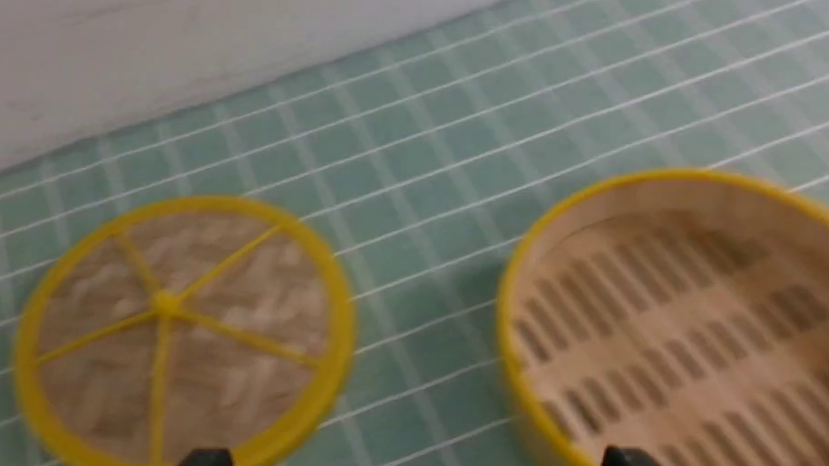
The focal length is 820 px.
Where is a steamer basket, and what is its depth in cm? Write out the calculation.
Position in the image: (186, 334)
Endpoints: (15, 363), (352, 321)
Apparent size = sqrt((352 - 15)**2 + (363 - 321)**2) = 340 px
True size ~ 21.0 cm
Depth = focal length * true size / apparent size = 820 * 21.0 / 340 = 50.6 cm
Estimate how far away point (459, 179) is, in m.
0.60
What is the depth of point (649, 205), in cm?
52.0
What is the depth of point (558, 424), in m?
0.46
